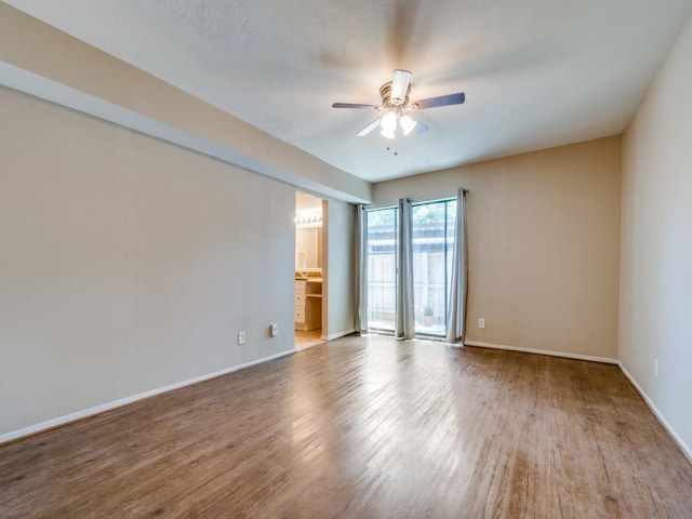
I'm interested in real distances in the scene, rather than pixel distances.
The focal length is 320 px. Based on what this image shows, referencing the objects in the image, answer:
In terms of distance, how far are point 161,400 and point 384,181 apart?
4364 millimetres

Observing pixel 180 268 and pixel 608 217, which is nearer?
pixel 180 268

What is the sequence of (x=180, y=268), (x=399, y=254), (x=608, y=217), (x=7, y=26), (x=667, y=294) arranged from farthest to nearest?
(x=399, y=254)
(x=608, y=217)
(x=180, y=268)
(x=667, y=294)
(x=7, y=26)

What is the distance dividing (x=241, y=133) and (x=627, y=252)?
4.19 metres

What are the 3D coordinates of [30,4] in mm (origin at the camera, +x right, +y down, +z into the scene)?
(-1799, -1454, 1822)

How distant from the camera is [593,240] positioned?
3.83 m

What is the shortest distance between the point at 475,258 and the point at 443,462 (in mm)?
3267

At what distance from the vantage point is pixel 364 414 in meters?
2.49

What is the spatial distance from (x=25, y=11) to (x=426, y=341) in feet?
16.9

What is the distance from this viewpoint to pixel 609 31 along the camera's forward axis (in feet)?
6.68

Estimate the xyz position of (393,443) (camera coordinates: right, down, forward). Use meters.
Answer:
(0.31, 1.20, 2.08)

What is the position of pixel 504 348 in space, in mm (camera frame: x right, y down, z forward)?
(2177, 1226, 4387)

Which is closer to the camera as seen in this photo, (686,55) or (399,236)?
(686,55)

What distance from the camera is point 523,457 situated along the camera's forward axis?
1925 millimetres

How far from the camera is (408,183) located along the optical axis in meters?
5.25

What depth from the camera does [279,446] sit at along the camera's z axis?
80.6 inches

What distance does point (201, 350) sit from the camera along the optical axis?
3.24m

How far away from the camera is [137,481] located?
5.60 feet

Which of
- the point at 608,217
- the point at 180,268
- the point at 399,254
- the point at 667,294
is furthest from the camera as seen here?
the point at 399,254

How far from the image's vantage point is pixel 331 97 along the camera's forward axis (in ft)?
9.17

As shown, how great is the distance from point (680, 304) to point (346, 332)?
13.7 feet

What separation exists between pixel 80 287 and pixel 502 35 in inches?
136

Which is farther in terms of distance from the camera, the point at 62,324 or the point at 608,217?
the point at 608,217
